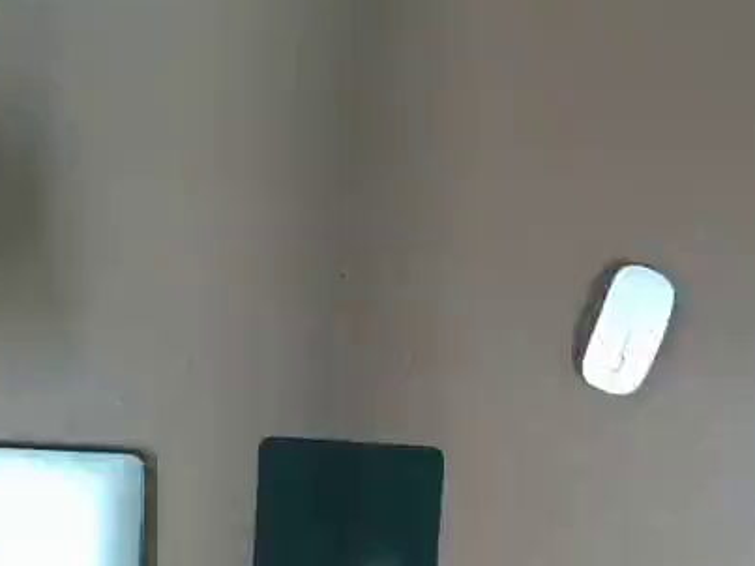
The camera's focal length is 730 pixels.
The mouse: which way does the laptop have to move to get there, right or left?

right

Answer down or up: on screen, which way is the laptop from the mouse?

down

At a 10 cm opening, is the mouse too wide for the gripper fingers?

no

